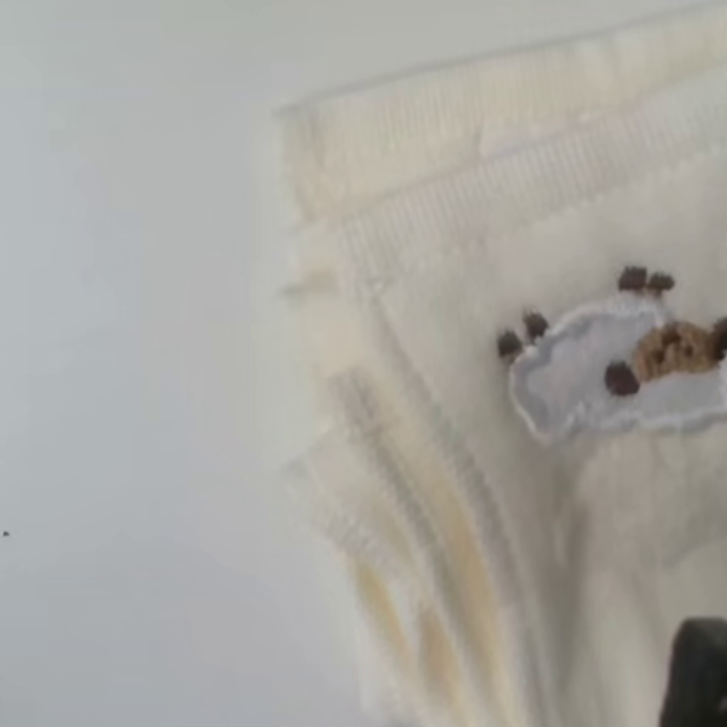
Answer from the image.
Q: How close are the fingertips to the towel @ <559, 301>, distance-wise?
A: 0.125 m
